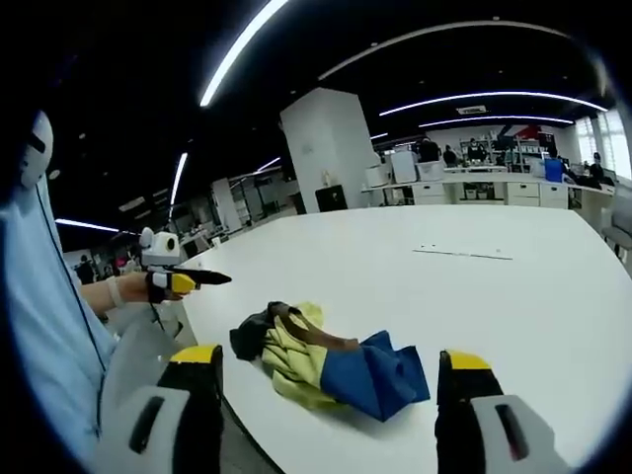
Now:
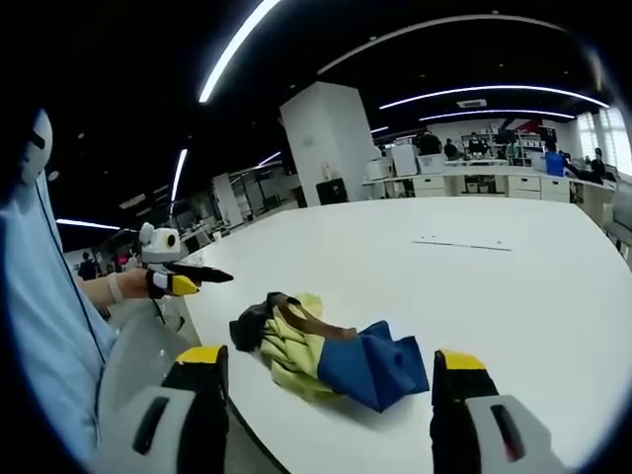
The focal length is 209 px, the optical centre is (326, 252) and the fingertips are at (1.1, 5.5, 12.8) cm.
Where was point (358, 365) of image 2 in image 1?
[361, 376]
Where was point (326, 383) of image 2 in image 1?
[328, 393]
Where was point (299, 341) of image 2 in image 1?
[301, 351]
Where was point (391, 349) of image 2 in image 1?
[392, 359]
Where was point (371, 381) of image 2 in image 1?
[373, 391]
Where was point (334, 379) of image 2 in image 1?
[336, 389]
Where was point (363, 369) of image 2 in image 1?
[366, 380]
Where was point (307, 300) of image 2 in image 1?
[308, 310]
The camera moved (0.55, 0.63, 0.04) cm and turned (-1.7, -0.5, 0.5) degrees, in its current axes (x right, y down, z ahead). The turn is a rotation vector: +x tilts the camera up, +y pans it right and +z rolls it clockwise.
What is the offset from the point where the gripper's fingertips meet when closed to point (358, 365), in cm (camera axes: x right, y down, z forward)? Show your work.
Same point in image 1: (361, 376)
Lens distortion: too large to triangulate
Depth by eye ≈ 19.7 cm
Right of the camera ≈ 3.4 cm
Down from the camera ≈ 12.0 cm
Offset = (right, down, depth) − fingertips = (3.4, 12.0, 19.7) − (1.1, 5.5, 12.8) = (2.3, 6.5, 6.9) cm
Between the fingers? no
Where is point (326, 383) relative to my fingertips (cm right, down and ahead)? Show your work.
Same point in image 1: (328, 393)
Lens distortion: too large to triangulate
Depth by eye ≈ 19.0 cm
Right of the camera ≈ 0.0 cm
Down from the camera ≈ 13.9 cm
Offset = (right, down, depth) − fingertips = (0.0, 13.9, 19.0) − (1.1, 5.5, 12.8) = (-1.1, 8.4, 6.2) cm
Between the fingers? no
